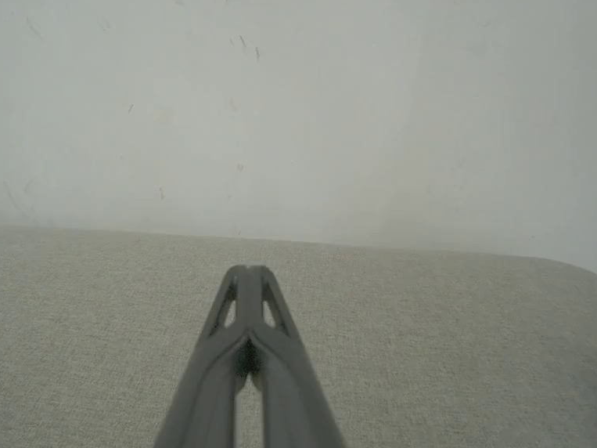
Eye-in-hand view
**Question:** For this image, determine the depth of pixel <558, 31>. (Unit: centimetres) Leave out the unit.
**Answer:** 47.6

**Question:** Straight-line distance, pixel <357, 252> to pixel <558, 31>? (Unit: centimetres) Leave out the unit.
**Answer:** 34.8

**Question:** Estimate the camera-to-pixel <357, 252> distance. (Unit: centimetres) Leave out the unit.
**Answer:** 44.3

